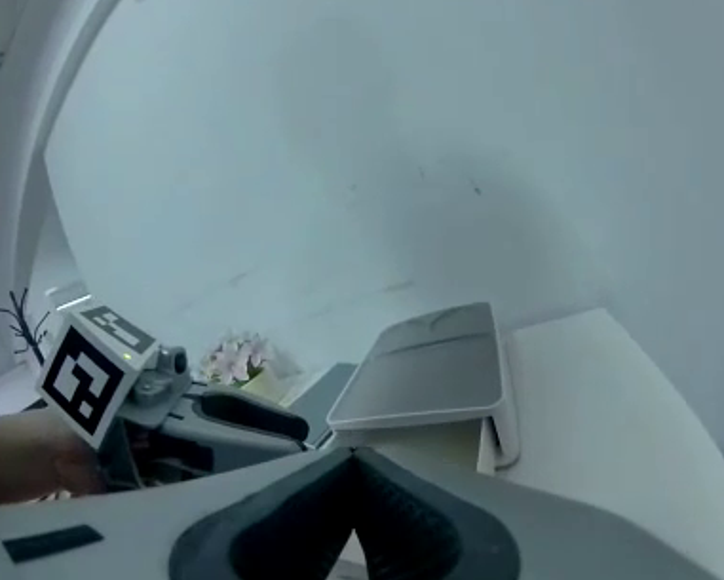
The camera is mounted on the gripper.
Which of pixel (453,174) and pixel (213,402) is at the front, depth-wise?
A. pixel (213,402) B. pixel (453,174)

A

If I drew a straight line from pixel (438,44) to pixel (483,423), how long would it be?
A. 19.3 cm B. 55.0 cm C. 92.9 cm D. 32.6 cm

B

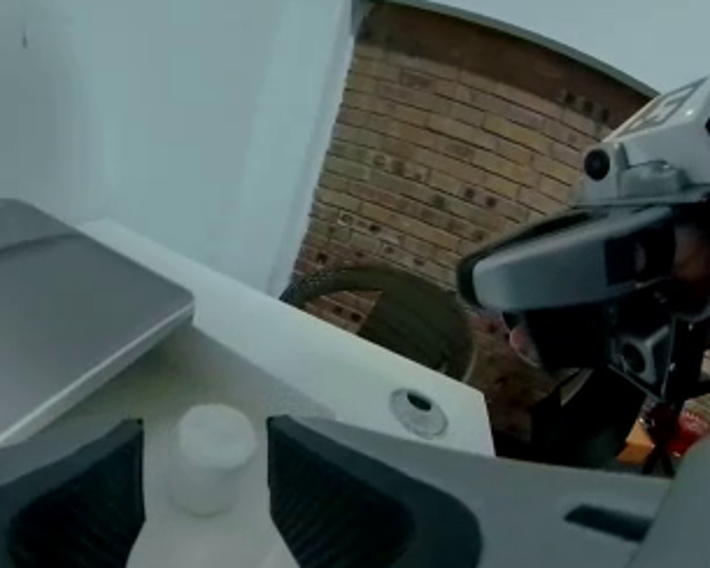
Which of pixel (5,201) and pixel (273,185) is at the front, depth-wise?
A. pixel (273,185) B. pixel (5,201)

B

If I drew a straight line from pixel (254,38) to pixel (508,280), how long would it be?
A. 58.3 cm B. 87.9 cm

B

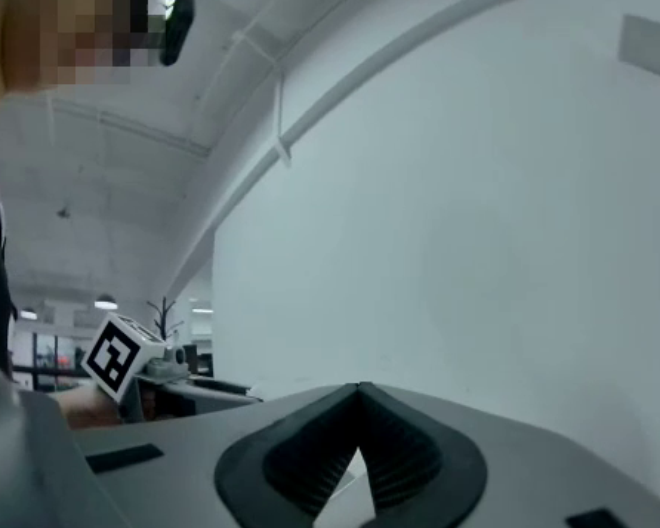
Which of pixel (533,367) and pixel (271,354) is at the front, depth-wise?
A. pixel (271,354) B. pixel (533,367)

B

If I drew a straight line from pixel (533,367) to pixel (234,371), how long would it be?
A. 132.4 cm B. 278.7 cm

A

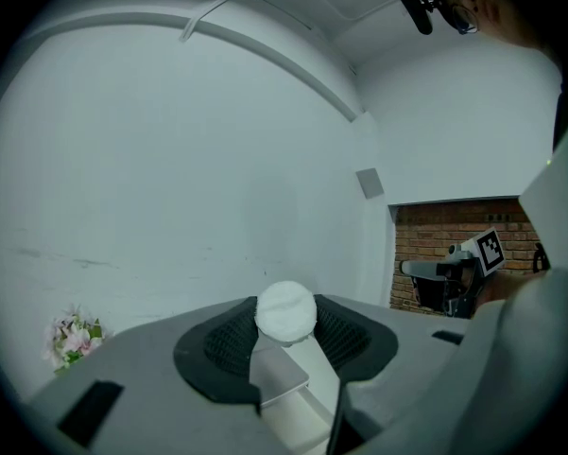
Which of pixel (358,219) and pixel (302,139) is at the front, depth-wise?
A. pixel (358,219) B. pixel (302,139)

B

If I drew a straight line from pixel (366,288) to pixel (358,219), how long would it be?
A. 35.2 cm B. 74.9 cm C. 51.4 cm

C

